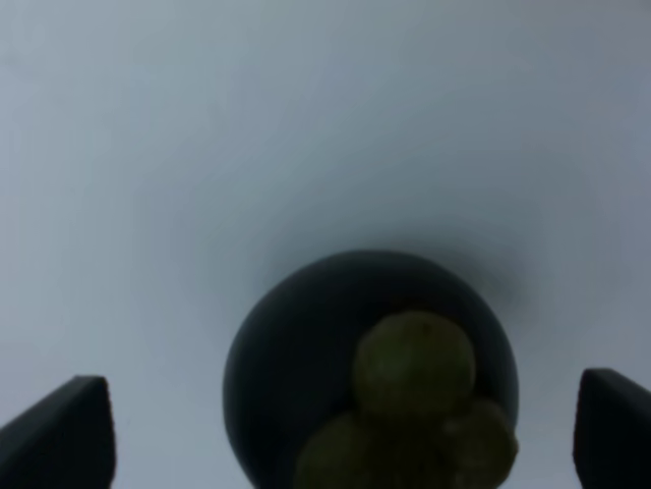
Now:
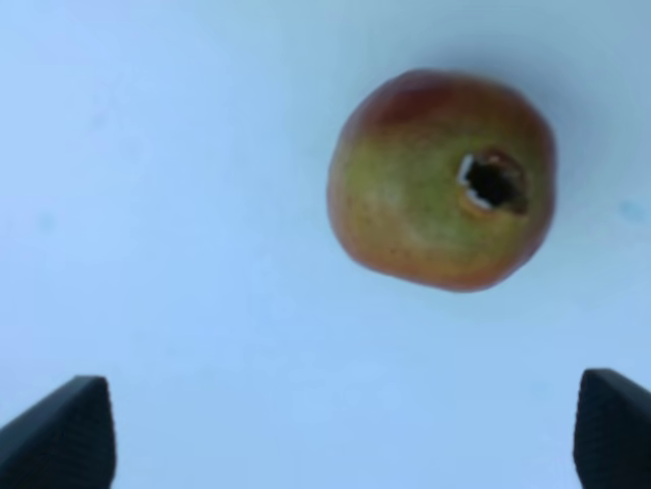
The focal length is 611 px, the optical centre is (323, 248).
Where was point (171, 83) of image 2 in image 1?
out of view
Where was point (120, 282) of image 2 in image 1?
out of view
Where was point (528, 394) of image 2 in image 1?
out of view
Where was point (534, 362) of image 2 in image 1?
out of view
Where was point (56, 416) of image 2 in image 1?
on the gripper
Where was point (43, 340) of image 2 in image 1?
out of view
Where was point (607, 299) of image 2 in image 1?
out of view
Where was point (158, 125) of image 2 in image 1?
out of view
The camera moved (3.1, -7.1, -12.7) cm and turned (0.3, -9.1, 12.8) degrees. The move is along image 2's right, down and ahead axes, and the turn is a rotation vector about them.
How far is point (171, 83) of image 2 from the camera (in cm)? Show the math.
In image 1: out of view, so can't triangulate
Estimated depth: about 25.9 cm
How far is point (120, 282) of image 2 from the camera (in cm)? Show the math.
In image 1: out of view, so can't triangulate
Estimated depth: about 28.8 cm
